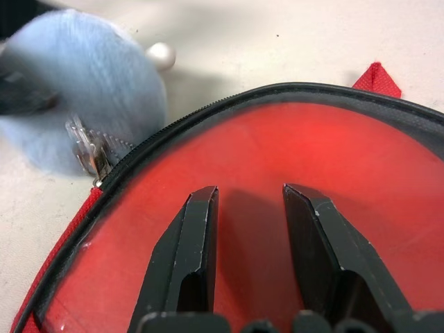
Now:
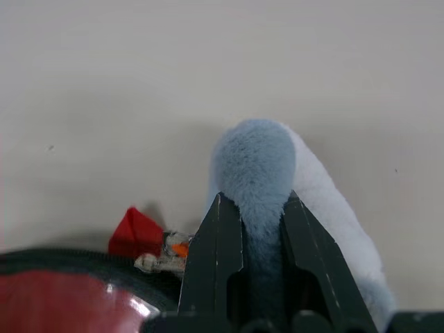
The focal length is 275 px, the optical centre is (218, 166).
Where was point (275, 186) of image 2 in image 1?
out of view
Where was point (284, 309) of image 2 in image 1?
on the gripper
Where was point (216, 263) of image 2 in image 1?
on the gripper
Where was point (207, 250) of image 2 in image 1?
on the gripper
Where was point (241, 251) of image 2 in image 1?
on the gripper
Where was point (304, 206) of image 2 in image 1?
on the gripper
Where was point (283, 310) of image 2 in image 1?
on the gripper
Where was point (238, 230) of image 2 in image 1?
on the gripper
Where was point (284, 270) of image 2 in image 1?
on the gripper
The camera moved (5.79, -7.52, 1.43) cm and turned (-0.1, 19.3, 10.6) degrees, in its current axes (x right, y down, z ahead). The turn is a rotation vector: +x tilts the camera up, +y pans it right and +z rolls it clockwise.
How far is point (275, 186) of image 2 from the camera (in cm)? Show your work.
Match in image 1: out of view, so can't triangulate
Depth: about 7.8 cm
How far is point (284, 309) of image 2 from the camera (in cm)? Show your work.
Match in image 1: it moves with the camera, so can't triangulate
Depth: about 6.8 cm
